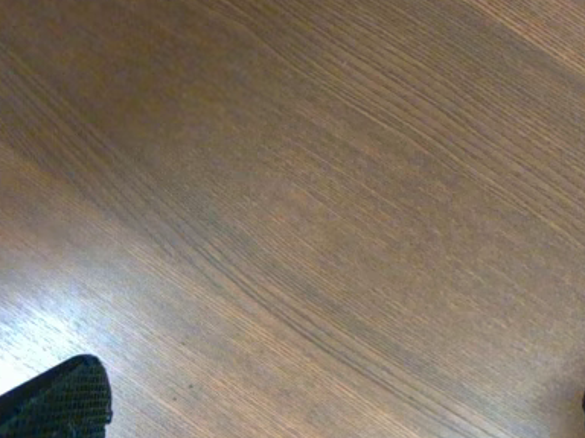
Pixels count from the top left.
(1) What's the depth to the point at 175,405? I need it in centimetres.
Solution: Somewhere near 39.9 centimetres.
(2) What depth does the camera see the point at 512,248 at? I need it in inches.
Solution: 13.2 inches or so.
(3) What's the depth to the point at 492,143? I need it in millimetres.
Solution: 336 millimetres from the camera.
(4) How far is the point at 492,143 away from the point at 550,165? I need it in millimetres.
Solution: About 43 millimetres apart.
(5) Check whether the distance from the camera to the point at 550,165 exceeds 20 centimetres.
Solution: Yes
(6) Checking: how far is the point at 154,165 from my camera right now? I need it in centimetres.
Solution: Around 39.4 centimetres.
